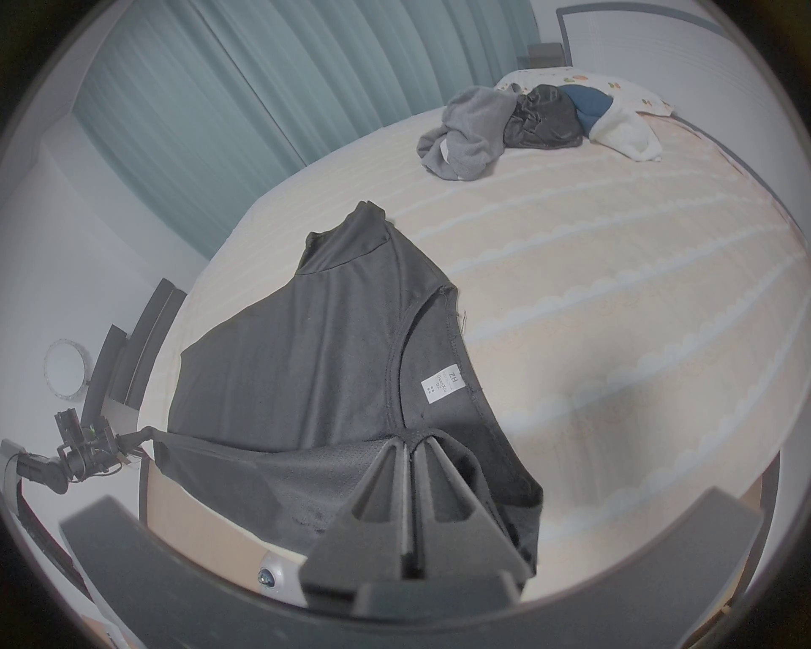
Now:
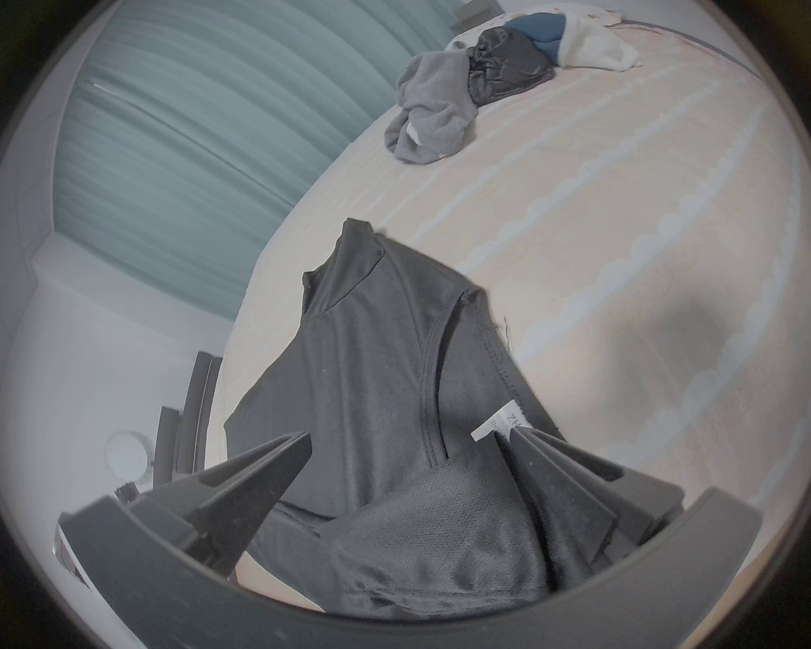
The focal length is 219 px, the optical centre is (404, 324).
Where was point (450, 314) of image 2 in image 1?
[427, 298]
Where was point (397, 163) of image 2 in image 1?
[421, 168]
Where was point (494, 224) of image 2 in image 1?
[479, 246]
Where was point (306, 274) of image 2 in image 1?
[311, 234]
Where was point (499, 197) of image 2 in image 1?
[490, 228]
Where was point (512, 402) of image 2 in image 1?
[455, 365]
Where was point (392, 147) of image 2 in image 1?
[422, 152]
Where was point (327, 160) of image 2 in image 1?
[354, 134]
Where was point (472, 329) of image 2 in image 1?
[441, 312]
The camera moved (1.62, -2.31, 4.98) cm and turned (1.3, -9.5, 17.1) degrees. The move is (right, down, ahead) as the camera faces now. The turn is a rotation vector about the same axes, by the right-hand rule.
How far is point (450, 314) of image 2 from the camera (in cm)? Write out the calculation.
In image 1: (427, 298)
Lens distortion: small
Corrected for the turn = (427, 298) rotated by (-1.3, 9.5, -17.1) degrees = (456, 291)
Parallax in y = 291 - 314 = -23 px
Pixels from centre = 291 - 324 = -33 px
Depth = (focal length * move down - pixels from centre * move ahead) / parallax = (219 * (-2.31) - (-33) * 4.98) / (-23) = (-505.89 - (-164.34)) / (-23) = -341.55 / (-23) = 14.8 cm
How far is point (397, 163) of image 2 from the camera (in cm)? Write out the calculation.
In image 1: (421, 168)
Lens distortion: too large to triangulate
Depth ≈ 34.5 cm
